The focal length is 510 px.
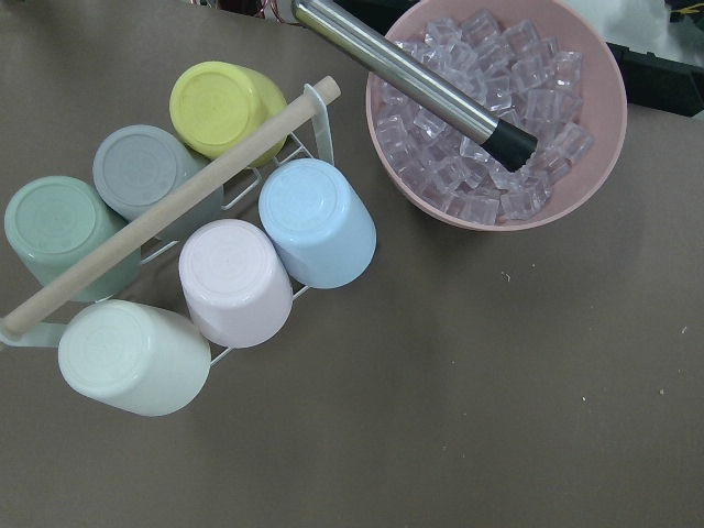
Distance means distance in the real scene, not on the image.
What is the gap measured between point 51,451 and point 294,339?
225 mm

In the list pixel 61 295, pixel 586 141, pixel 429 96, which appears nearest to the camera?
pixel 61 295

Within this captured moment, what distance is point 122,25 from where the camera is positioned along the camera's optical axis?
19.20 inches

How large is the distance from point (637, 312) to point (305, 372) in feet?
0.993

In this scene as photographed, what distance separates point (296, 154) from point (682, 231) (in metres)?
0.363

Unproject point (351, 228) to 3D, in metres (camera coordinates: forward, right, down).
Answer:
(0.321, -0.001, -0.024)

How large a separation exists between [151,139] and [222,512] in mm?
308

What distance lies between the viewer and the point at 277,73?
0.485 meters

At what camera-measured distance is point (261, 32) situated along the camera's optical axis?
0.491 metres

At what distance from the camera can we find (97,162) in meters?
0.304

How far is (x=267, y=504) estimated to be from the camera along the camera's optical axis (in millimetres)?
431

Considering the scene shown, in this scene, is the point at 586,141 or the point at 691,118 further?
the point at 691,118

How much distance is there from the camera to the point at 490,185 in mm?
430

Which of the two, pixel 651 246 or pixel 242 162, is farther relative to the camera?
pixel 651 246

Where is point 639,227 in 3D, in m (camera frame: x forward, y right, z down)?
(0.472, 0.265, -0.037)

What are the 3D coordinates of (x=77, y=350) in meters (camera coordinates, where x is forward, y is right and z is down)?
(0.289, -0.156, 0.047)

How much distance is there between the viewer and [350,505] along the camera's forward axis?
433 millimetres

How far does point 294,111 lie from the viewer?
0.301 metres

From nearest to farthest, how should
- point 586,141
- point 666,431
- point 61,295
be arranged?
point 61,295 → point 586,141 → point 666,431

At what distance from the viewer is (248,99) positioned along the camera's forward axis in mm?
315

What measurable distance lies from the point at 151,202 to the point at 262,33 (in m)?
0.263

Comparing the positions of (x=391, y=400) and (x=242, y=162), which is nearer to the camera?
(x=242, y=162)

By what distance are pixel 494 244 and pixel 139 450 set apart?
14.13 inches
